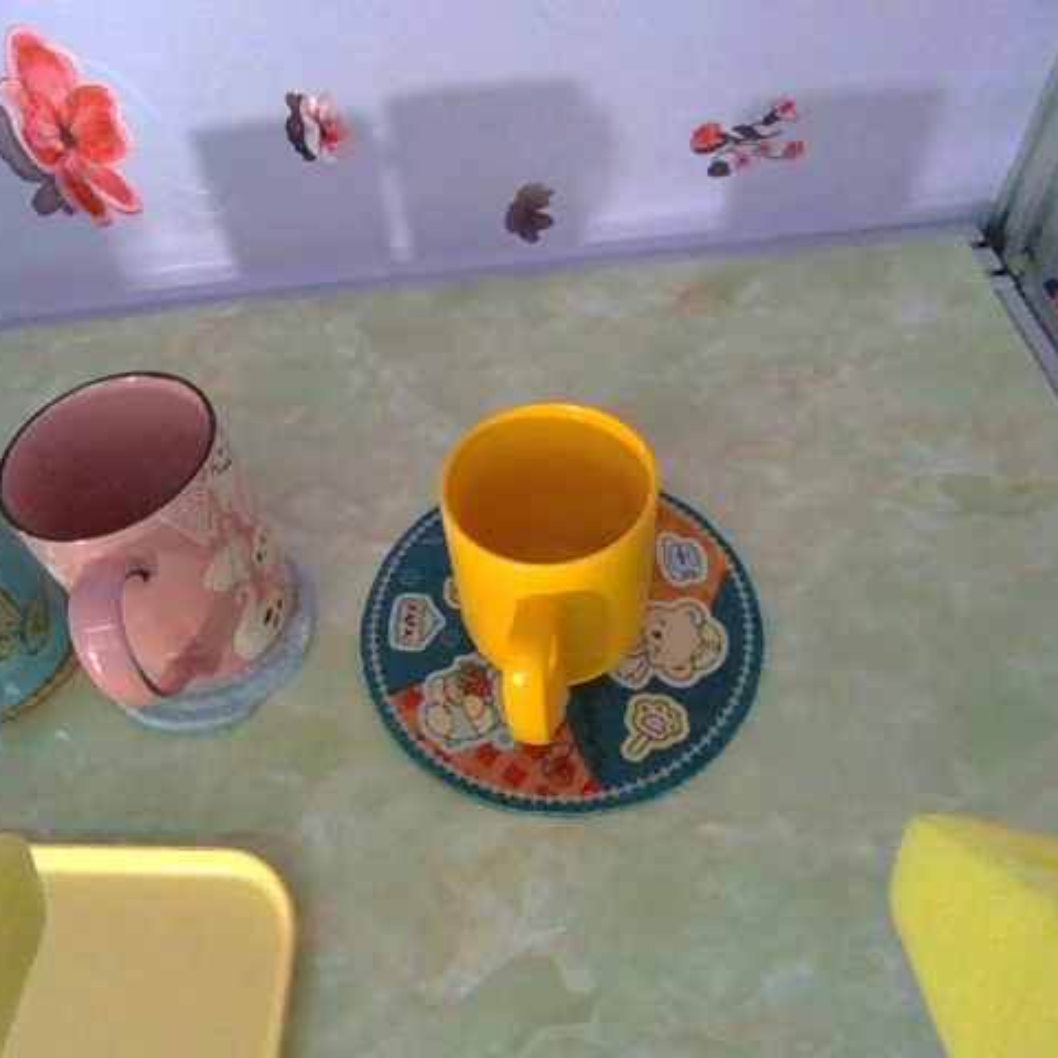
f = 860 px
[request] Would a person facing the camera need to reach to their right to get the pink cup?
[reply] yes
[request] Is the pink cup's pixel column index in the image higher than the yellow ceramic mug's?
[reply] no
